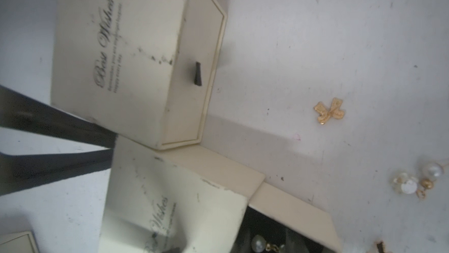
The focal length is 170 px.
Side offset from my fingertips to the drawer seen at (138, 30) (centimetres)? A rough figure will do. Left by 6 centimetres.
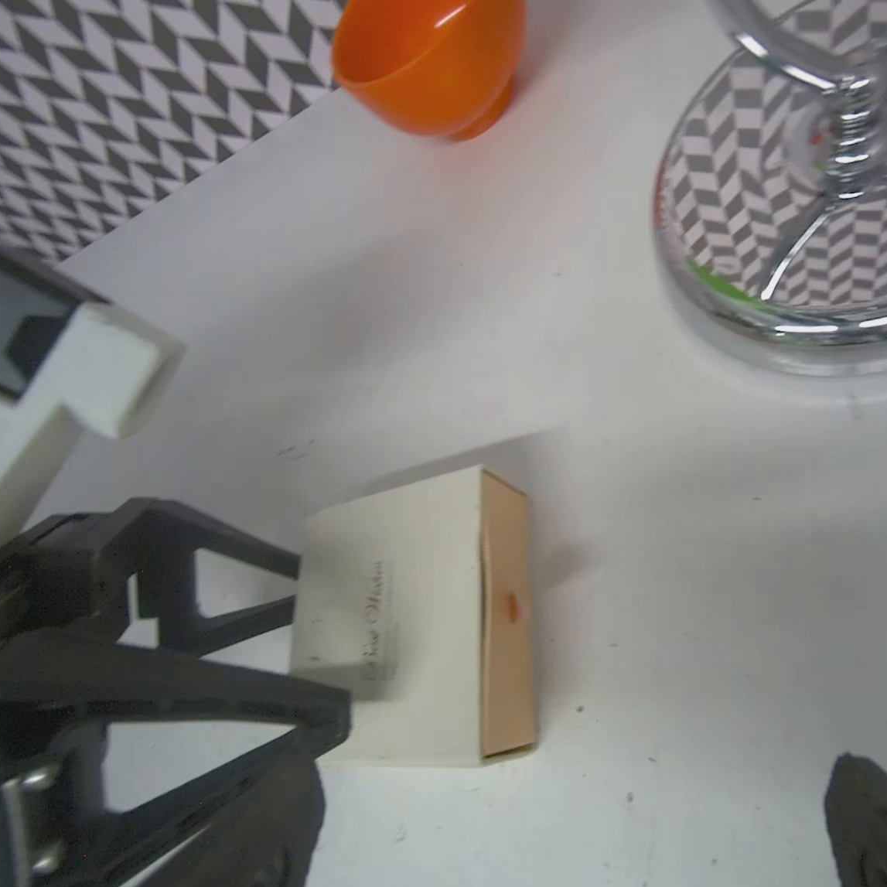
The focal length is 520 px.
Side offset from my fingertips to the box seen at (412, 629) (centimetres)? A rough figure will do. Left by 4 centimetres.
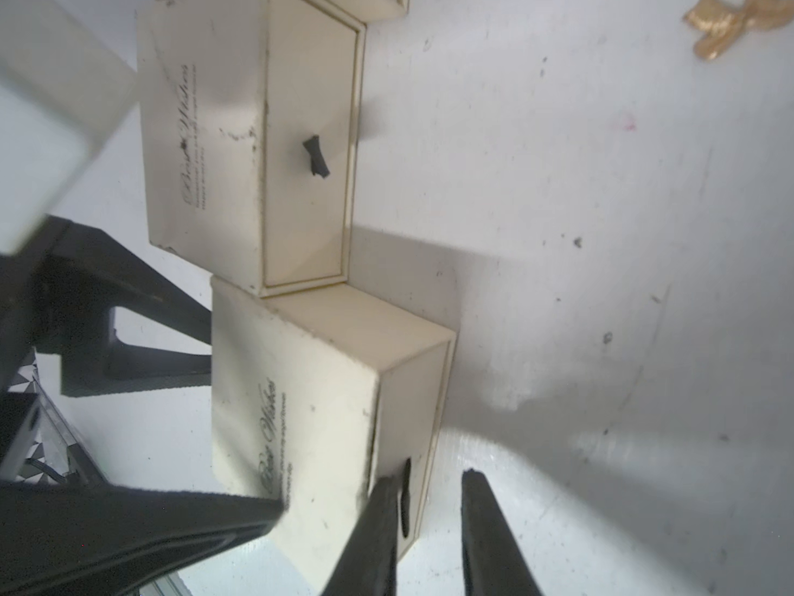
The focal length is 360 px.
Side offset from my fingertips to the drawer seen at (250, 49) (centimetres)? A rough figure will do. Left by 4 centimetres.
